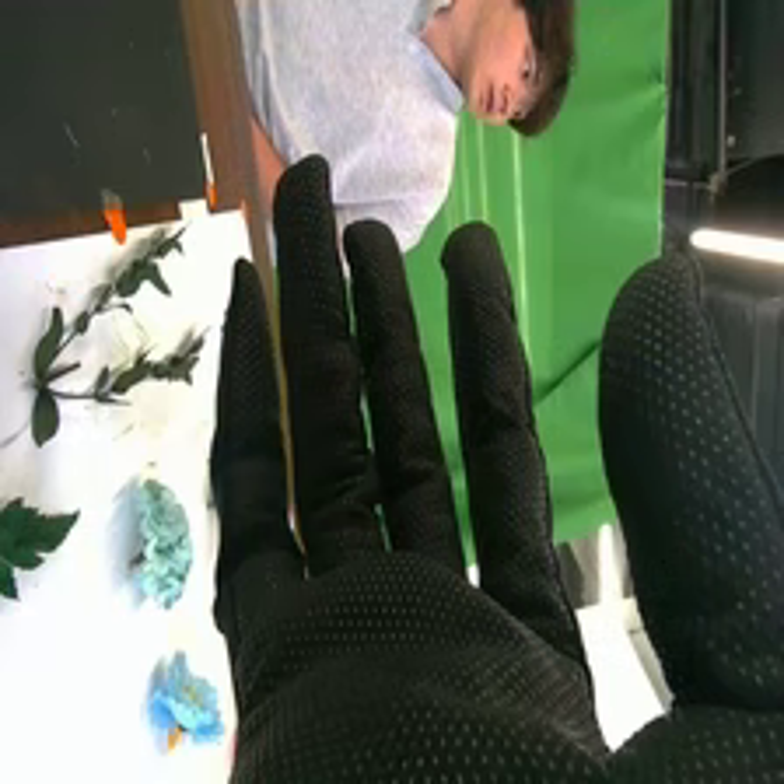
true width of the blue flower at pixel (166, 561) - 2.7 centimeters.
